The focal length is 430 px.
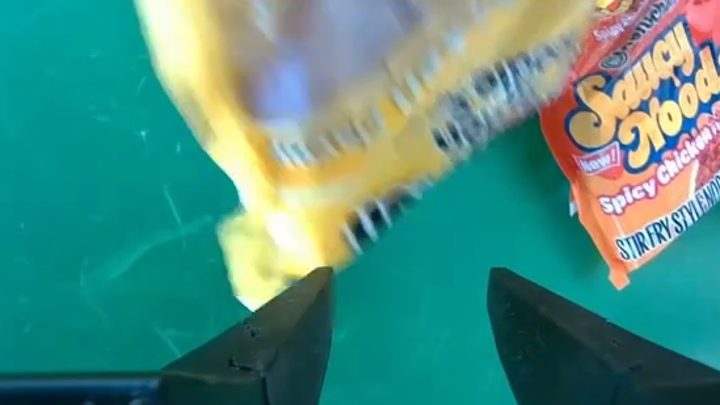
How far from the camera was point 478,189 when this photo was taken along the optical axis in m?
0.183

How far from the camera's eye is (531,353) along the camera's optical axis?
0.263ft

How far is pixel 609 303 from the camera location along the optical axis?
0.699 feet

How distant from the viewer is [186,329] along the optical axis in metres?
0.133

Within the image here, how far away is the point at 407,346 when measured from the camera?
0.164 meters

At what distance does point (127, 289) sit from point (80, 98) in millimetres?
57

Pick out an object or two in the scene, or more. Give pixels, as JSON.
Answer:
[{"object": "yellow packet", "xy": [358, 102]}]

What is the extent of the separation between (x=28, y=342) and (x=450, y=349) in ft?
0.462

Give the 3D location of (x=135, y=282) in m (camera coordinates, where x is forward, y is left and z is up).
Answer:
(0.128, 0.067, -0.024)

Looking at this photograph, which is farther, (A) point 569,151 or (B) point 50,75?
(A) point 569,151

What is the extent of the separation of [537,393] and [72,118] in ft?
0.455

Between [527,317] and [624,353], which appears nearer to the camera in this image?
[624,353]

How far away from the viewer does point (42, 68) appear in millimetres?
122

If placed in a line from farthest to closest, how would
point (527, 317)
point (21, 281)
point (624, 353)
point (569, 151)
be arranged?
point (569, 151) → point (21, 281) → point (527, 317) → point (624, 353)

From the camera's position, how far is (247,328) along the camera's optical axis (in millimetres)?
72

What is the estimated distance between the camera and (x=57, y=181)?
0.122 m

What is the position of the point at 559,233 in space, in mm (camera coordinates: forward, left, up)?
(201, -96, -15)
